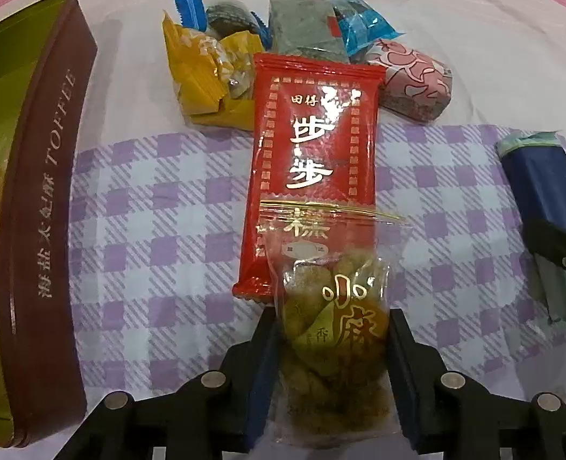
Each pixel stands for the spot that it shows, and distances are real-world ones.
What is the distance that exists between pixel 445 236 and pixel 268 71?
0.371 ft

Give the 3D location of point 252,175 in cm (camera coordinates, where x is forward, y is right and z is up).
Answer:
(13.0, -1.2, 2.1)

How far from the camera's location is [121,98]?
16.0 centimetres

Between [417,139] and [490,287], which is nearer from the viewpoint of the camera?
[490,287]

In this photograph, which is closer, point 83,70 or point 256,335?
point 256,335

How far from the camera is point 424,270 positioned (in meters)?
0.140

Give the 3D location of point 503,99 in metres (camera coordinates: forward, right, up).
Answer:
(0.172, 0.144, 0.089)

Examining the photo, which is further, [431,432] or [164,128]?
[164,128]

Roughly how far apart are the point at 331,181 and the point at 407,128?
2.55 inches

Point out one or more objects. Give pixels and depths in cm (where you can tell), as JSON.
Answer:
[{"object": "red packet", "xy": [313, 146], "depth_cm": 13.1}, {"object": "tablecloth", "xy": [157, 210], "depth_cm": 14.3}, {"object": "clear bag", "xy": [335, 340]}, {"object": "tin", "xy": [56, 200], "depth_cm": 12.9}]

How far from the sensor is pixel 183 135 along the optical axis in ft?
0.503

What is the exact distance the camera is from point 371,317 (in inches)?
4.10

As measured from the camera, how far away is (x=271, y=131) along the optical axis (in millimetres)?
131

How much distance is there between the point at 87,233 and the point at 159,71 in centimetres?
9.7

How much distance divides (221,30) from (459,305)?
0.610 ft

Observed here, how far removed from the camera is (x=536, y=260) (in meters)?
0.138

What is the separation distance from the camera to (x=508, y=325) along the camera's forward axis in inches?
5.20

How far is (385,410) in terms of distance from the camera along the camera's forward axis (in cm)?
10.0
